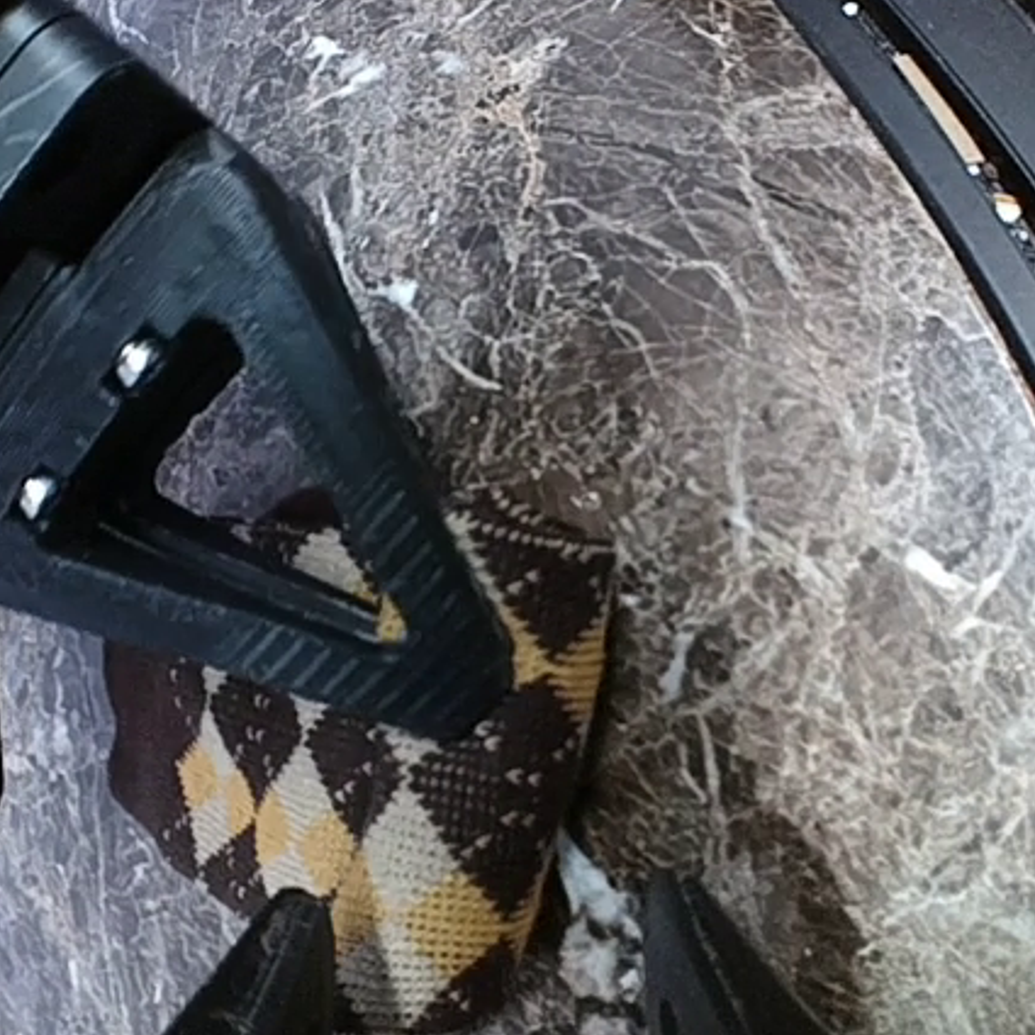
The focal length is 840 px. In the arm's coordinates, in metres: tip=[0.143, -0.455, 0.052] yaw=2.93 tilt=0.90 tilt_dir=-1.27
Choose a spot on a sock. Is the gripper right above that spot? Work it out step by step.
Sock: at (417, 792)
Spot straight below the gripper: (623, 868)
Gap right in the picture ≈ -0.016 m
Gap up in the picture ≈ 0.014 m
Picture right, in the arm's axes = (cos(yaw), sin(yaw)) = (cos(2.93), sin(2.93)) = (-0.978, 0.210)
Picture up, in the arm's axes = (-sin(yaw), cos(yaw)) = (-0.210, -0.978)
Move = gap right × picture right + gap up × picture up = -0.016 × (-0.978, 0.210) + 0.014 × (-0.210, -0.978) = (0.013, -0.017) m
Goal = tip + move = (0.143, -0.455) + (0.013, -0.017) = (0.156, -0.472) m
Distance to move = √(0.013² + (-0.017)²) = 0.021 m
Lined up (within 0.02 m)? 0.021 ≥ 0.02, so no
